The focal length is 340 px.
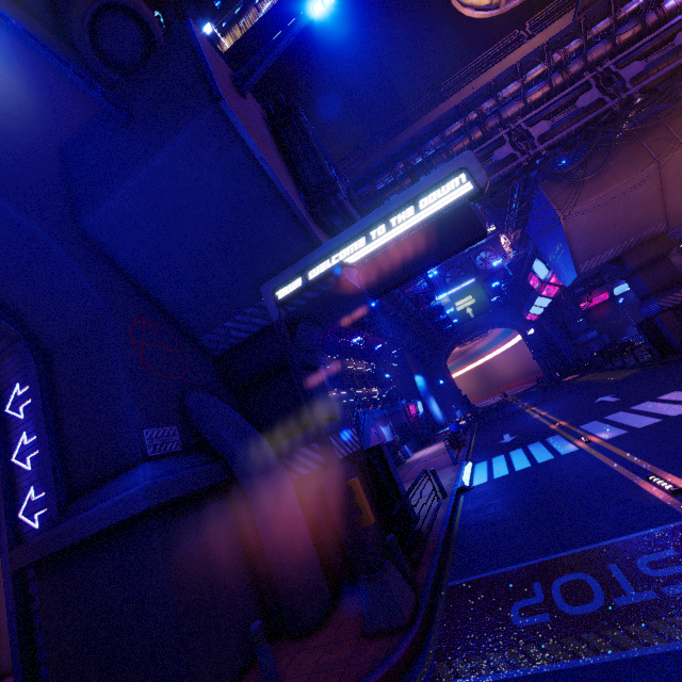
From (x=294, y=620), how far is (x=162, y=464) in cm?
432

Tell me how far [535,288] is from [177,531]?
38.7m

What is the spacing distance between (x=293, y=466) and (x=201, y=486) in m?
2.74

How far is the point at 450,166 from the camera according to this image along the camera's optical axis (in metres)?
6.69

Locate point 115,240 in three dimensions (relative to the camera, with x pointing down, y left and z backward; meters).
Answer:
(-2.63, 5.88, -8.89)

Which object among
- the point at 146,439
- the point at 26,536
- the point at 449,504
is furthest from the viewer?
the point at 449,504

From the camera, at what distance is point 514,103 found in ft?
69.2

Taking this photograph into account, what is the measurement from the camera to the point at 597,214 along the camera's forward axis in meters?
22.2

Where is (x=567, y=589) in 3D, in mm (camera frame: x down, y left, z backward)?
(3876, -3528, -5312)

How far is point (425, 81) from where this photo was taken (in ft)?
250

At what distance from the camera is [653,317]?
22.6 meters

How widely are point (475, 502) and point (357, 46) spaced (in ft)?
256

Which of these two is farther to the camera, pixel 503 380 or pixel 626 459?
pixel 503 380

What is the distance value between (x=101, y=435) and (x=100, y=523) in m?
2.10

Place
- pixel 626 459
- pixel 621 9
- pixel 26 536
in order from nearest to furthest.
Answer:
1. pixel 26 536
2. pixel 626 459
3. pixel 621 9

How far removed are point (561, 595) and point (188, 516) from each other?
6.86 meters

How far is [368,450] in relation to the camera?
11.7 meters

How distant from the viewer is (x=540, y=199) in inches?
930

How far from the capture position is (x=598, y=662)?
3924 millimetres

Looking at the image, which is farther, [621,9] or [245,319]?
[621,9]

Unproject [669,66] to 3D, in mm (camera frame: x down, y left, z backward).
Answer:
(-14510, -17383, -18031)

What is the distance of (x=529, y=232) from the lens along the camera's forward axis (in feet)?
95.7

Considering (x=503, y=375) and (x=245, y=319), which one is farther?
(x=503, y=375)
